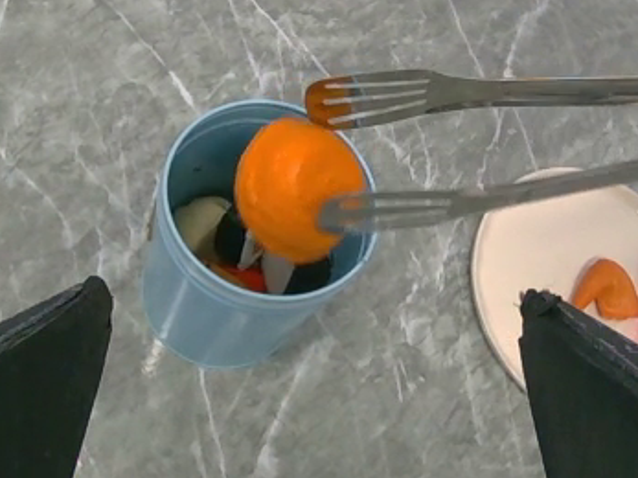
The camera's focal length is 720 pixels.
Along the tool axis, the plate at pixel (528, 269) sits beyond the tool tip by twenty-four centimetres.
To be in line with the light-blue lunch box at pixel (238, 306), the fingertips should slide four centimetres to the left.
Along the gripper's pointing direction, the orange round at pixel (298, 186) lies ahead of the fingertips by twelve centimetres.
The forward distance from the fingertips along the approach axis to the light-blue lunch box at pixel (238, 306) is ten centimetres.
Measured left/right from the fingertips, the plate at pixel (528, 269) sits fifteen centimetres to the right.
